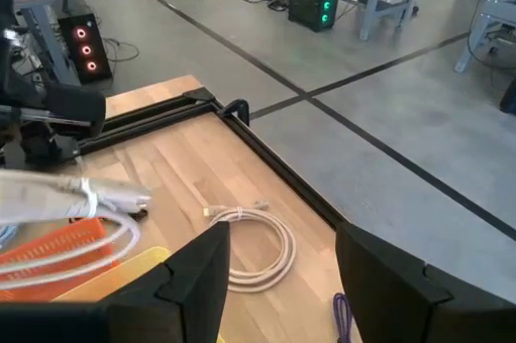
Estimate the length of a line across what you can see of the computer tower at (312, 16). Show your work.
Actual size ≈ 48.7 cm
Endpoints: (289, 16), (334, 16)
Size in the image = 334 - 289 = 45 px
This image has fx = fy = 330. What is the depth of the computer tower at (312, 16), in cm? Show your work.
Depth = focal length * actual size / size in the image = 330 * 48.7 / 45 = 357.1 cm
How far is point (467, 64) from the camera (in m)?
2.748
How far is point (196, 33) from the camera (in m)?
3.257
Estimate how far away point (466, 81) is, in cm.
264.3
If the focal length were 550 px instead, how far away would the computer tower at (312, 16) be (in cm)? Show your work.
Depth = focal length * actual size / size in the image = 550 * 48.7 / 45 = 595.2 cm
